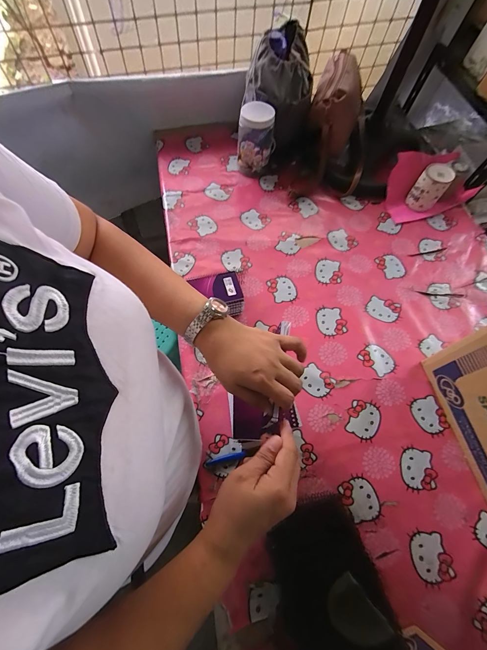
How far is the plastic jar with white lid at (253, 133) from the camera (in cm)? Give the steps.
Endpoints: (257, 100), (253, 174)
True size ≈ 22.5 cm
Size in pixels = √((257 - 253)² + (174 - 100)²) = 74 px
Focal length ≈ 270 px
Depth = focal length · true size / size in pixels = 270 · 22.5 / 74 = 82.1 cm
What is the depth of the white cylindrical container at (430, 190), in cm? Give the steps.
Endpoints: (448, 163), (412, 210)
True size ≈ 17.3 cm
Size in pixels = √((448 - 412)² + (210 - 163)²) = 59 px
Depth = focal length · true size / size in pixels = 270 · 17.3 / 59 = 79.2 cm
